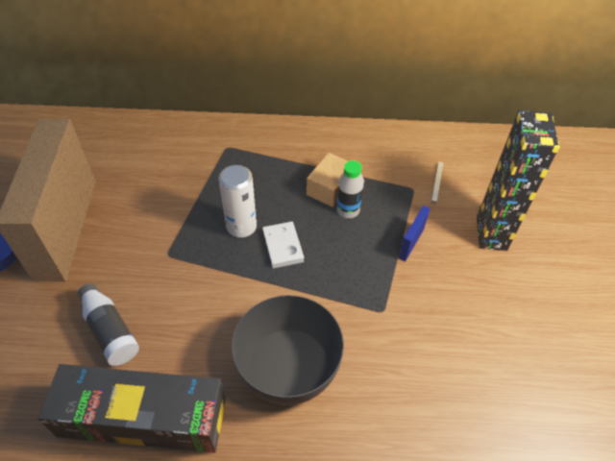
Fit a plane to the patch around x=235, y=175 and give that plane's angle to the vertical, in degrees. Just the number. 90
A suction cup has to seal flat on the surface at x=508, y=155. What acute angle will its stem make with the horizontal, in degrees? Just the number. 0
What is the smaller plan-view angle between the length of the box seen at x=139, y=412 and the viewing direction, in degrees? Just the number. 86
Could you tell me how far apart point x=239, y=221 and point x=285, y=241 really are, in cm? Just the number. 8.7
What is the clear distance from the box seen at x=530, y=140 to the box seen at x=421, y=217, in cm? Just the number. 9.6
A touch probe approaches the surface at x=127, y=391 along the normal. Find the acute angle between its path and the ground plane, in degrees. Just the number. 90
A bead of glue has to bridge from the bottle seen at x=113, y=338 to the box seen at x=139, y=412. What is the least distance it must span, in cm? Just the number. 2.8
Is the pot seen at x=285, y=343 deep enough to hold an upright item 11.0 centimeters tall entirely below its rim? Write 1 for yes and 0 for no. 0
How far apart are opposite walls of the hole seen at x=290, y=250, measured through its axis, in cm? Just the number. 2.1
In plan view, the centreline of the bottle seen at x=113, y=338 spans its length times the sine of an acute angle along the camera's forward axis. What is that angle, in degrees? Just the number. 54
